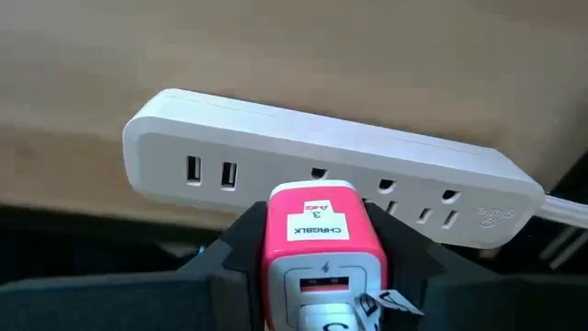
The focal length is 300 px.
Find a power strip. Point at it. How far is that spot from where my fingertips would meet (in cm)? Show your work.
Where the fingertips would meet: pixel (323, 217), depth ≈ 10.9 cm
Power strip: pixel (215, 147), depth ≈ 11.4 cm
Ahead = object depth − fingertip depth = 11.4 − 10.9 = 0.5 cm
Right of the fingertips ≈ -4.1 cm
Down from the fingertips ≈ -2.6 cm
Straight-line distance = √(ahead² + right² + down²) = √(0.5² + (-4.1)² + (-2.6)²) = 4.9 cm
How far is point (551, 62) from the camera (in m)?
0.126
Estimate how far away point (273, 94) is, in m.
0.136
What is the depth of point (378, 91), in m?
0.135
